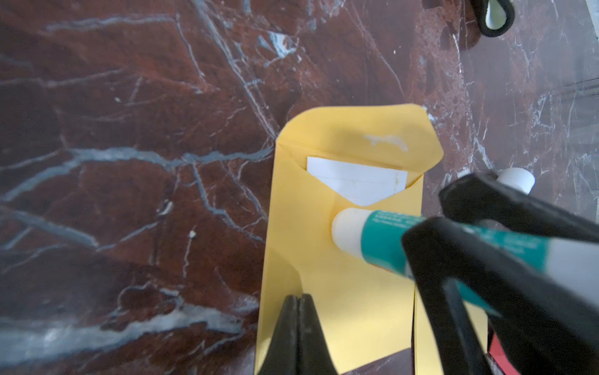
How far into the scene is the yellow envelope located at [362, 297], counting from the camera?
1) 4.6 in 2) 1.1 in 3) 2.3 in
1

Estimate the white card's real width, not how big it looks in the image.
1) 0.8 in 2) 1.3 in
1

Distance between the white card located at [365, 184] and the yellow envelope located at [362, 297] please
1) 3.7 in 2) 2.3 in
2

